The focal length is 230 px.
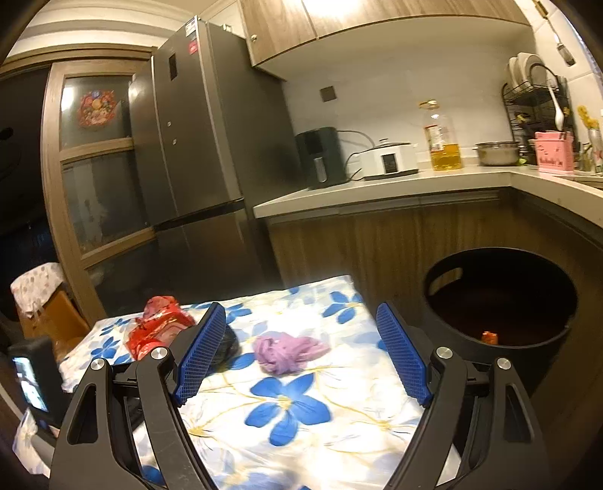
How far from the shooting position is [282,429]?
18.1 centimetres

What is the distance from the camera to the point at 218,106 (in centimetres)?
77.0

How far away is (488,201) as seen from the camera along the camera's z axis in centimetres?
56.8

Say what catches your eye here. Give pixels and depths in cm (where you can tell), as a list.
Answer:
- oil bottle (443, 136): 81.4 cm
- red wrappers (158, 328): 29.0 cm
- purple wad (286, 352): 26.3 cm
- fridge (196, 170): 85.6 cm
- black round bin (501, 298)

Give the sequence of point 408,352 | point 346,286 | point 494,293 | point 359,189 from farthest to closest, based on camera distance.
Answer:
point 359,189 > point 346,286 > point 494,293 > point 408,352

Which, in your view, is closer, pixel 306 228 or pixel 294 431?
pixel 294 431

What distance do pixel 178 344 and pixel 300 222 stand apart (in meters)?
0.830

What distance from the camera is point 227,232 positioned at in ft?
2.956

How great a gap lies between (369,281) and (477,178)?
0.548 m

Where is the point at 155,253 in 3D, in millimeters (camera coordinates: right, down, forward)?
(-897, 39, 1246)

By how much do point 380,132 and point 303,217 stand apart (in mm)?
705

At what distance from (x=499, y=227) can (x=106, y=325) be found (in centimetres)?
127.0

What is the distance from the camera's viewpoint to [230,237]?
90.4 centimetres

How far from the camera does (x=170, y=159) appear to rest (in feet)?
2.970

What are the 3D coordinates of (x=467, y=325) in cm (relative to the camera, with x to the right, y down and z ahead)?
(29.0, 13.7, 31.0)

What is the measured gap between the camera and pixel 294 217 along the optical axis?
2.953ft

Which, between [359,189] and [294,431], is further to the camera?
[359,189]

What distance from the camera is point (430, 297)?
295mm
